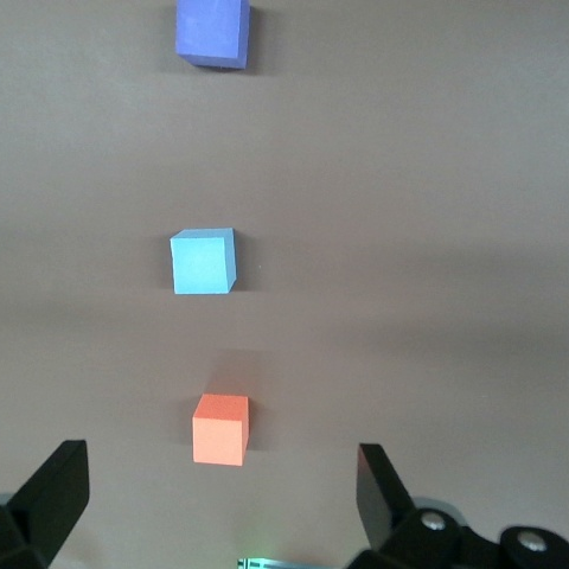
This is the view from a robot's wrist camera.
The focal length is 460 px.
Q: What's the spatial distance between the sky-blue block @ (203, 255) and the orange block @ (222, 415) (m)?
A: Approximately 0.204 m.
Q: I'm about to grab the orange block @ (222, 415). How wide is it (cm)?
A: 6.6 cm, roughly.
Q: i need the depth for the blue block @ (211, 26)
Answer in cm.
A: 41.9 cm or so.
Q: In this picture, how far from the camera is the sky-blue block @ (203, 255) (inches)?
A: It's roughly 19.2 in from the lens.
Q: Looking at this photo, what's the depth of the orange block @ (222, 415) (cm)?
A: Close to 56.0 cm.
